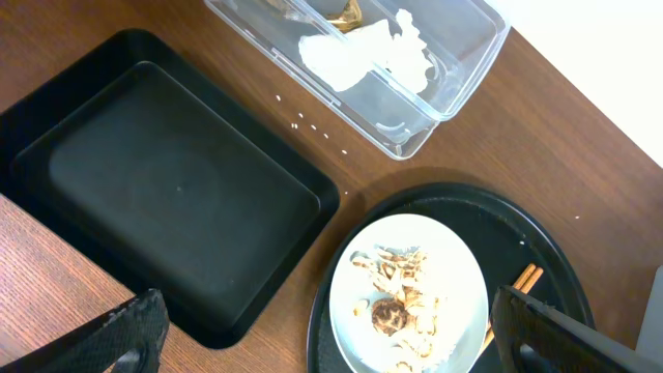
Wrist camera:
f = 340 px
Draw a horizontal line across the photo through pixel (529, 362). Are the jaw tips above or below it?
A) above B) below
A) above
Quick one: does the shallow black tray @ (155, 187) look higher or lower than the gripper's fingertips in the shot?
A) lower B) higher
B) higher
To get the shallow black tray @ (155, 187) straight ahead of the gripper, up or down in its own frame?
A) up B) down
B) down
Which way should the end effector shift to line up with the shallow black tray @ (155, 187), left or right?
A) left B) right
A) left
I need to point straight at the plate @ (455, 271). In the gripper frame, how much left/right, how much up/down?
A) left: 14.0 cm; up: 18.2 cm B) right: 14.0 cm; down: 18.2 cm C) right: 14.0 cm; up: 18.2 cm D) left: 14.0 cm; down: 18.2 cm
B) right: 14.0 cm; down: 18.2 cm
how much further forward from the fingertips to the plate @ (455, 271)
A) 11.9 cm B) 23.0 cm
B) 23.0 cm
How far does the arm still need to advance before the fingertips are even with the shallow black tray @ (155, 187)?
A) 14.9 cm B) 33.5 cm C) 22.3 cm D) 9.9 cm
C) 22.3 cm
